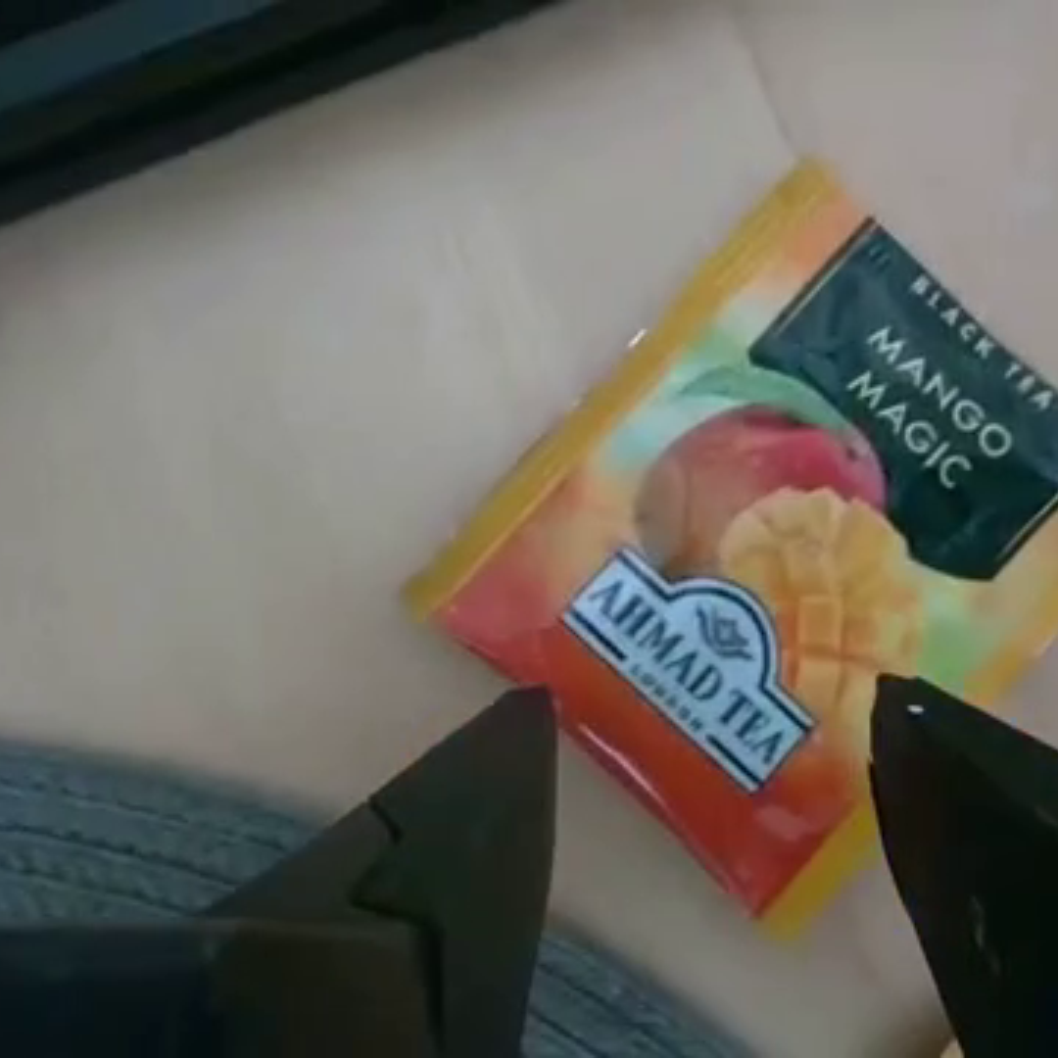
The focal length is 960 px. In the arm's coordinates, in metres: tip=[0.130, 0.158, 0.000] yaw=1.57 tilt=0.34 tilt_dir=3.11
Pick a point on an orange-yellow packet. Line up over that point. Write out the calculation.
Orange-yellow packet: pixel (789, 601)
Where the gripper would land: (693, 680)
Error right in the picture ≈ 0.013 m
Error up in the picture ≈ 0.010 m
Picture right, in the arm's axes = (cos(yaw), sin(yaw)) = (cos(1.57), sin(1.57)) = (0.001, 1.000)
Picture up, in the arm's axes = (-sin(yaw), cos(yaw)) = (-1.000, 0.001)
Move = error right × picture right + error up × picture up = 0.013 × (0.001, 1.000) + 0.010 × (-1.000, 0.001) = (-0.010, 0.013) m
Goal = tip + move = (0.130, 0.158) + (-0.010, 0.013) = (0.120, 0.171) m
Distance to move = √((-0.010)² + 0.013²) = 0.016 m
Lined up to begin with (within 0.02 m)? 0.016 < 0.02, so yes
